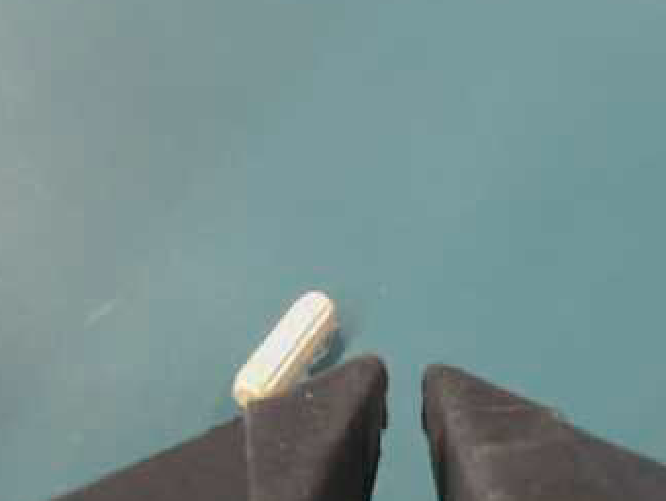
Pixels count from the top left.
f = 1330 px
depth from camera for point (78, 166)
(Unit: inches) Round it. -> Around 10 in.
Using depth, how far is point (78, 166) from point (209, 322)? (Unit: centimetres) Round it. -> About 4 cm, straight-line.
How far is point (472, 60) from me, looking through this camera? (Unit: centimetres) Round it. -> Point (472, 60) sits about 30 cm away.
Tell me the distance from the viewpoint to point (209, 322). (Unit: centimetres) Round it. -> The depth is 25 cm.
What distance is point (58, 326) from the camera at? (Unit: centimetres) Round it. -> Close to 24 cm.
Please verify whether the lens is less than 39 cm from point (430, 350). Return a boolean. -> True
